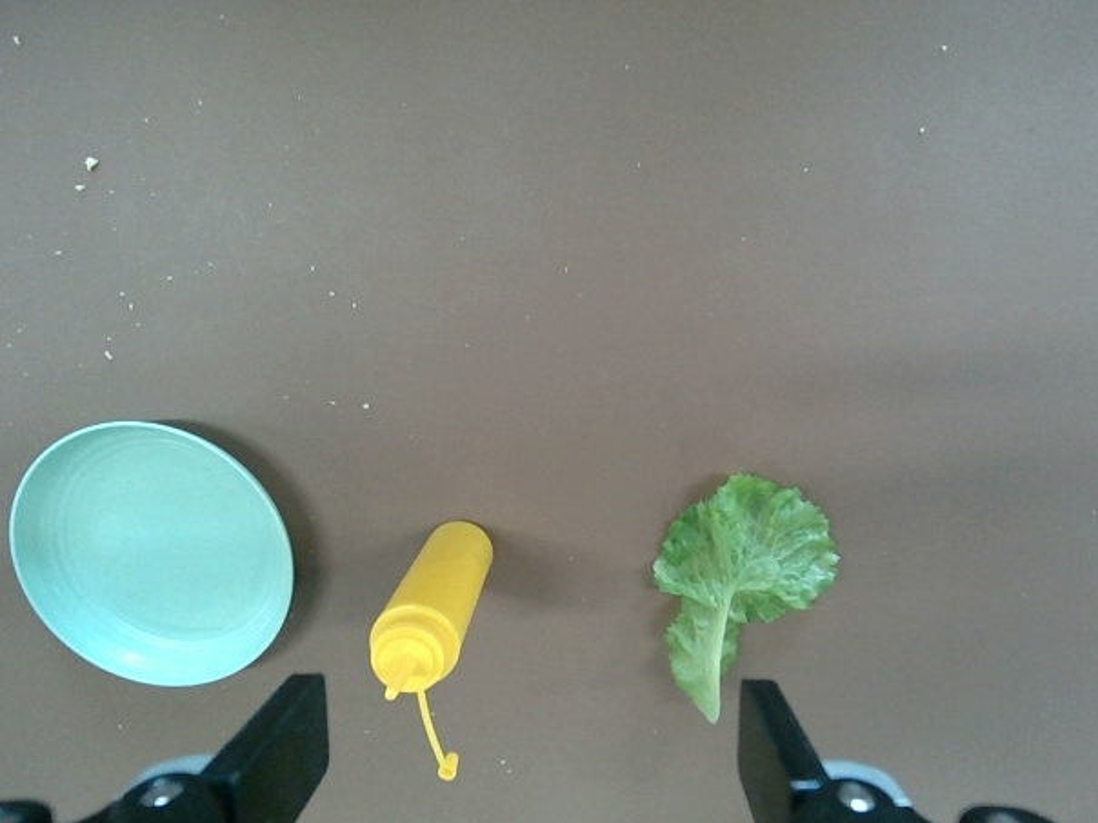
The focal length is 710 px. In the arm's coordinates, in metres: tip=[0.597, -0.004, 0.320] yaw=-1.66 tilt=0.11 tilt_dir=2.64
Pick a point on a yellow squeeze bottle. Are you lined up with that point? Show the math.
Yellow squeeze bottle: pixel (422, 625)
Spot straight below the gripper: (586, 426)
Error right in the image ≈ -0.081 m
Error up in the image ≈ -0.075 m
Image right, in the arm's axes = (cos(yaw), sin(yaw)) = (cos(-1.66), sin(-1.66)) = (-0.089, -0.996)
Image up, in the arm's axes = (-sin(yaw), cos(yaw)) = (0.996, -0.089)
Move = error right · image right + error up · image up = -0.081 · (-0.089, -0.996) + (-0.075) · (0.996, -0.089) = (-0.067, 0.087) m
New position = tip + move = (0.597, -0.004) + (-0.067, 0.087) = (0.530, 0.083) m
Length of the move = √((-0.067)² + 0.087²) = 0.110 m
Lined up (within 0.02 m)? 0.110 ≥ 0.02, so no
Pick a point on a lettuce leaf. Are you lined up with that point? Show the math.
Lettuce leaf: pixel (749, 553)
Spot straight below the gripper: (586, 426)
Error right in the image ≈ 0.110 m
Error up in the image ≈ -0.087 m
Image right, in the arm's axes = (cos(yaw), sin(yaw)) = (cos(-1.66), sin(-1.66)) = (-0.089, -0.996)
Image up, in the arm's axes = (-sin(yaw), cos(yaw)) = (0.996, -0.089)
Move = error right · image right + error up · image up = 0.110 · (-0.089, -0.996) + (-0.087) · (0.996, -0.089) = (-0.096, -0.102) m
New position = tip + move = (0.597, -0.004) + (-0.096, -0.102) = (0.501, -0.106) m
Length of the move = √((-0.096)² + (-0.102)²) = 0.140 m
Lined up (within 0.02 m)? 0.140 ≥ 0.02, so no
